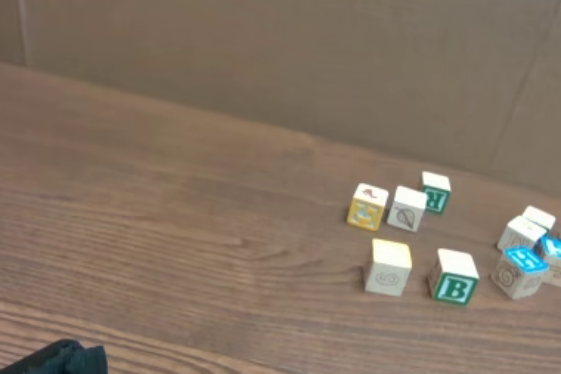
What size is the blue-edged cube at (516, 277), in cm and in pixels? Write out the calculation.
True size ≈ 4.5 cm
Endpoints: (508, 294), (532, 250)
Apparent size = √((532 - 508)² + (294 - 250)²) = 50 px
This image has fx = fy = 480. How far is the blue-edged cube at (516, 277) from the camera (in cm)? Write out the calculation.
Distance from the camera = focal length × true size / apparent size = 480 × 4.5 / 50 = 43.2 cm
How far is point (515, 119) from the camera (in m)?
0.60
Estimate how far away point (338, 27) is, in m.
0.58
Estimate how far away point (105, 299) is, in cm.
32.1
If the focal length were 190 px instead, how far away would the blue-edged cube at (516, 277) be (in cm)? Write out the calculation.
Distance from the camera = focal length × true size / apparent size = 190 × 4.5 / 50 = 17.1 cm
